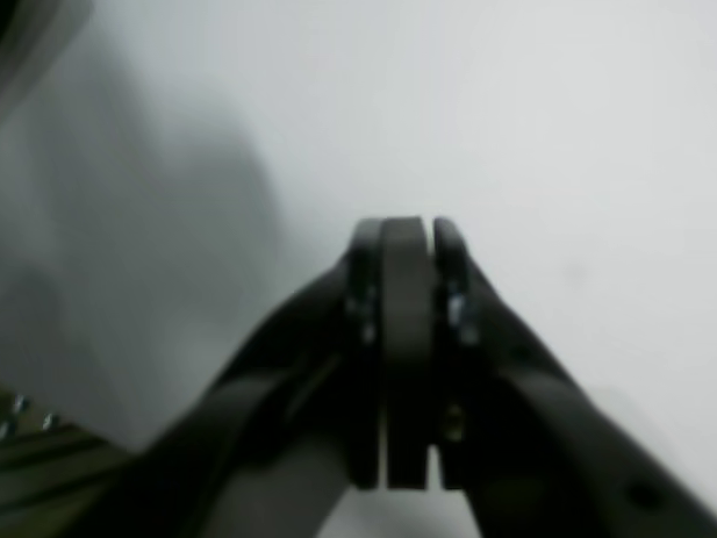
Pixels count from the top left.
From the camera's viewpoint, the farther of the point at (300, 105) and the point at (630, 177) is the point at (300, 105).
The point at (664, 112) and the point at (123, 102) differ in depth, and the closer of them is the point at (664, 112).
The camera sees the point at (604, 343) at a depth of 19.6 cm.
